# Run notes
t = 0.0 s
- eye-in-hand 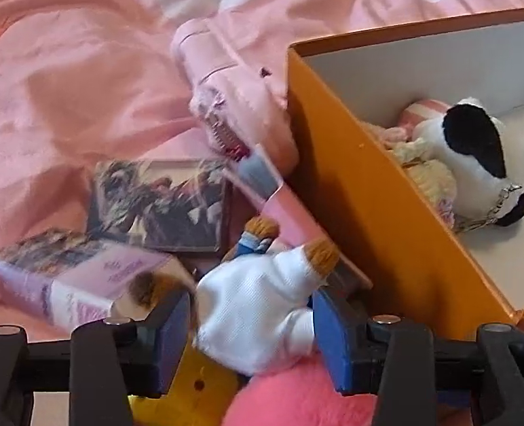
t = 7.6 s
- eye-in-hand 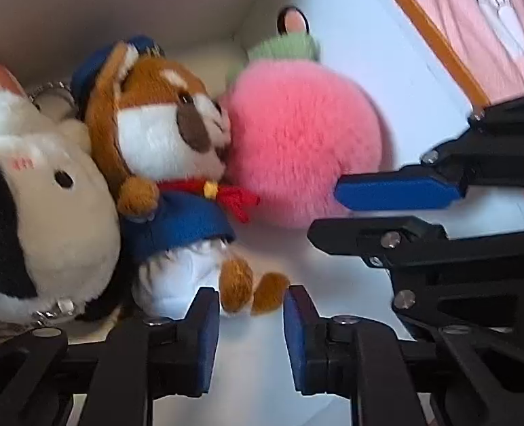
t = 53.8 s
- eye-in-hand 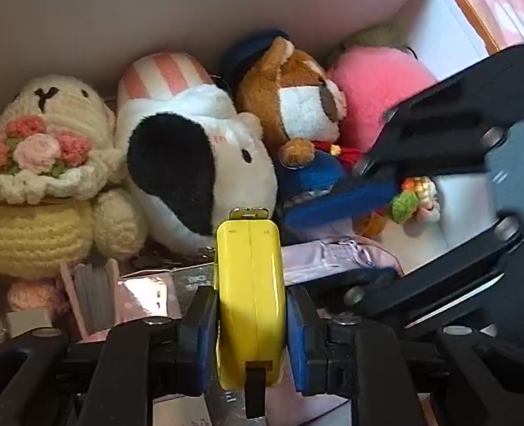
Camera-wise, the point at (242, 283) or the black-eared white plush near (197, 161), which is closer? The point at (242, 283).
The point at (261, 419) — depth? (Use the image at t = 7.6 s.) 230 mm.
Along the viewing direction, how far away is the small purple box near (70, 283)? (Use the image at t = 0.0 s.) 240 mm.
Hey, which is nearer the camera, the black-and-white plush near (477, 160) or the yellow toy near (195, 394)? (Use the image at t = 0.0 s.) The yellow toy.
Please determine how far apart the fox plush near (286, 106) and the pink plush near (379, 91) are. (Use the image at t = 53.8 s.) 71 mm.
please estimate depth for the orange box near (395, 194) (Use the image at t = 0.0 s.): 245 mm.
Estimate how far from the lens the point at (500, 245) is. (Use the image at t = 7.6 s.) 140 mm.
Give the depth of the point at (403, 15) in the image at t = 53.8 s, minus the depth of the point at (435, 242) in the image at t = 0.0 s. 113 mm.
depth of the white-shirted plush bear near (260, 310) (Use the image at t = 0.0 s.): 189 mm.
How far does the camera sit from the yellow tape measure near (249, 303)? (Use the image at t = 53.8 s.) 148 mm.
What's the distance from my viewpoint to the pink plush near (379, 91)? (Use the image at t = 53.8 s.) 300 mm.
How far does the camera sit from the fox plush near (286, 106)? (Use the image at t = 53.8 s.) 265 mm.
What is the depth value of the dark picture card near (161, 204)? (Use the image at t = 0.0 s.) 305 mm.
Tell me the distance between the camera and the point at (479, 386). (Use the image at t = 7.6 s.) 73 mm.
